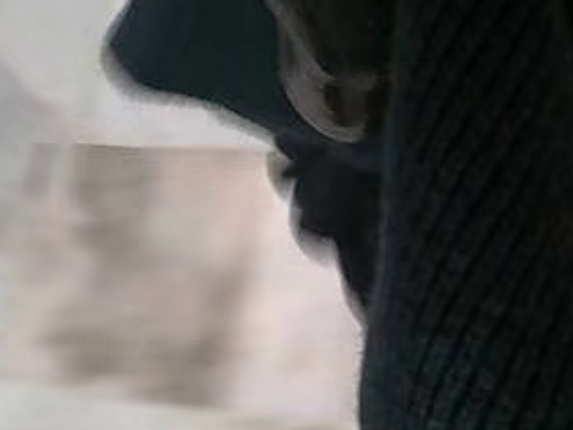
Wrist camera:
Measured from the camera, the surface at 82,267 is 39.5 in away.
From the viewpoint of this photo, the surface at 412,261 is 2.3 in away.
The distance between the camera and the surface at 134,381 comes out to 39.7 in.
The distance between the camera and the surface at 486,220 comes out to 2.1 in.
The surface at 553,408 appears at a camera distance of 2.1 in.
The camera is separated from the surface at 254,375 by 36.6 in.
The range from the camera to the surface at 265,230 is 34.9 in.
Between the surface at 553,408 and the surface at 82,267, the distance is 38.8 in.
